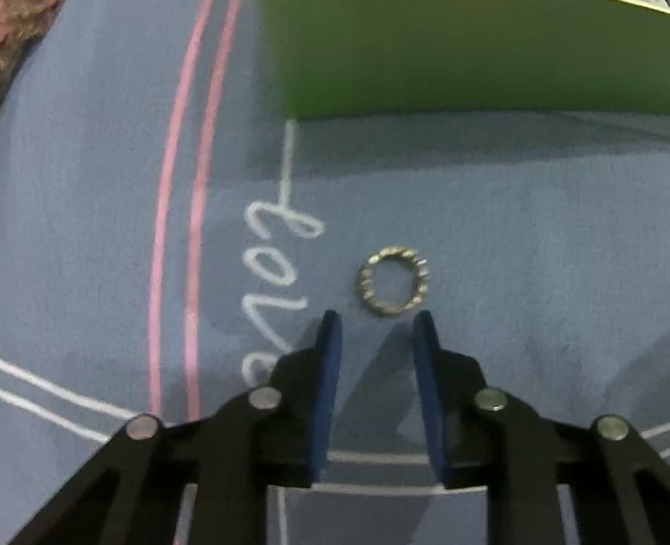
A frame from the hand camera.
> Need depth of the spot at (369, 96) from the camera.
Roughly 11.8 cm.
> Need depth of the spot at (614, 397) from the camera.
Roughly 12.6 cm.
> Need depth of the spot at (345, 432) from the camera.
Roughly 12.7 cm.
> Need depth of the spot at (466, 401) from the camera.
Roughly 8.1 cm.
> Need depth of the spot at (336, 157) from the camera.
Roughly 13.2 cm.
